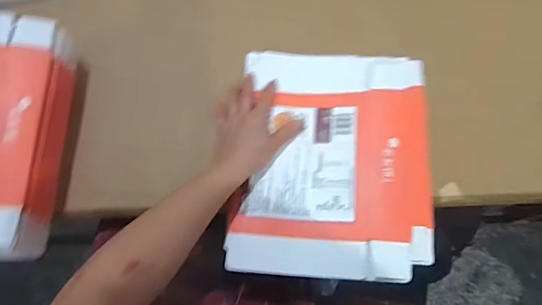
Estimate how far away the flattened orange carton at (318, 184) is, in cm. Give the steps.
Endpoints: (328, 56), (328, 279)
Real span: about 29.4 cm
Apparent span = 279 - 56 = 223 px
Focal length: about 420 px
Distance from the camera = focal length * real span / apparent span = 420 * 29.4 / 223 = 55.4 cm
